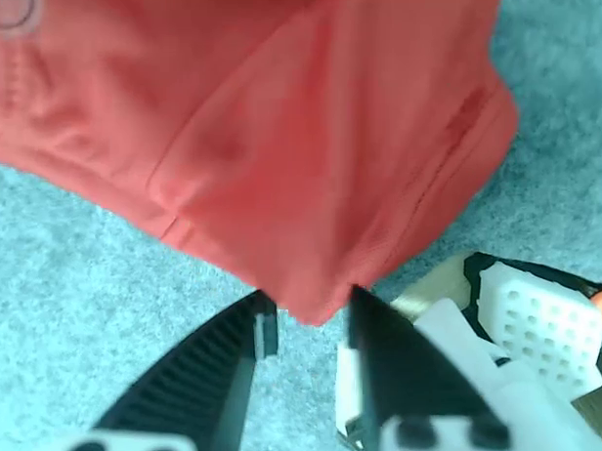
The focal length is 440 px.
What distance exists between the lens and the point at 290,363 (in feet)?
0.68

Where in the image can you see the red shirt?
(285, 165)

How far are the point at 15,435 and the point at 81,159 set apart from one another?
0.16 m

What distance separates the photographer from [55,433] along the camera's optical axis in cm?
21.8

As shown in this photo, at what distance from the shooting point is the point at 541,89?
160 millimetres

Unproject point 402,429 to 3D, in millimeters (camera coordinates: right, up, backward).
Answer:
(17, -34, -75)

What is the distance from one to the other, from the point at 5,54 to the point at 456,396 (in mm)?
153

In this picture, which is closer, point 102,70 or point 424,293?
point 102,70

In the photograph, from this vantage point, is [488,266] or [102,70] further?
[488,266]

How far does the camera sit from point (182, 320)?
0.19 meters

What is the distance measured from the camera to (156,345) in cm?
19.8

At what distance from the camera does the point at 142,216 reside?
16.2cm

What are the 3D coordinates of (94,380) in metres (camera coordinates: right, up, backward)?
(-0.095, -0.071, -0.204)

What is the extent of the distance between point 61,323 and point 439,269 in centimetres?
16.4

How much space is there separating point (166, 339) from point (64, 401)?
0.06m

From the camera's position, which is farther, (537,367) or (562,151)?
(537,367)

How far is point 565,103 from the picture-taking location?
0.534 ft

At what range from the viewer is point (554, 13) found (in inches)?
5.86
